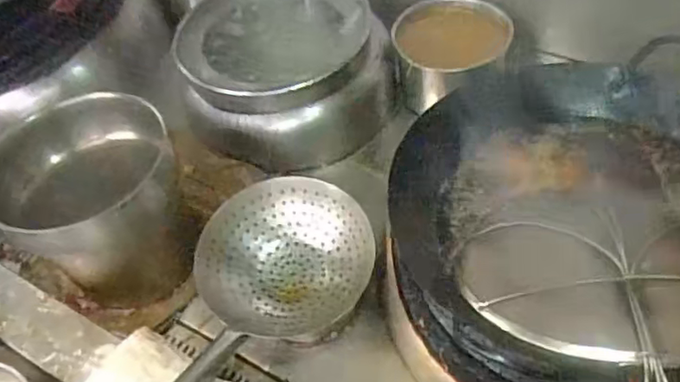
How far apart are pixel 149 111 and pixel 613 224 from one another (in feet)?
1.788

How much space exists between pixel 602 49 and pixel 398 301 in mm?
585

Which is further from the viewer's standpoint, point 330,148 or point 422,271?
point 330,148

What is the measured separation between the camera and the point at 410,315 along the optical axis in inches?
27.40

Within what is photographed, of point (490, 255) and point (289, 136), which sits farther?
point (289, 136)

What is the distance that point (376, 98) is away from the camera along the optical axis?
98.6 cm

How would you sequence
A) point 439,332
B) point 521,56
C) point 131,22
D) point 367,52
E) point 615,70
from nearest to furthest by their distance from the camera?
1. point 439,332
2. point 615,70
3. point 367,52
4. point 521,56
5. point 131,22

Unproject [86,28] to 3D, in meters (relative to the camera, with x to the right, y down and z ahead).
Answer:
(-0.470, -0.302, 1.164)

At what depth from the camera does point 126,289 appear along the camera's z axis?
82.0 cm

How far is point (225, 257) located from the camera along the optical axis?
79.9 cm

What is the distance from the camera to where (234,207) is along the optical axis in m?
0.822

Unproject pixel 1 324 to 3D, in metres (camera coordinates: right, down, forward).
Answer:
(-0.424, 0.168, 0.774)

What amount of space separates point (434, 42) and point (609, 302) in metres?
0.594

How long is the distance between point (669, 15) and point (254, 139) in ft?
2.164

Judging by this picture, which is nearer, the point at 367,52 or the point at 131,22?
the point at 367,52

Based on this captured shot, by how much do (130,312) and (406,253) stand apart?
0.379m

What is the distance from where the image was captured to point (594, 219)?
0.558 metres

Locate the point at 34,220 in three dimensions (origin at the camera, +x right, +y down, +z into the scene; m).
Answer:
(-0.406, 0.040, 0.826)

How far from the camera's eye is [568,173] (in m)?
0.699

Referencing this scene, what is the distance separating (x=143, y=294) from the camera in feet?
2.704

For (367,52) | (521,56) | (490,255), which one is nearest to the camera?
(490,255)

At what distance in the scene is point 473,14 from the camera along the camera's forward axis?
963 mm

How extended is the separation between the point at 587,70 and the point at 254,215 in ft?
1.551
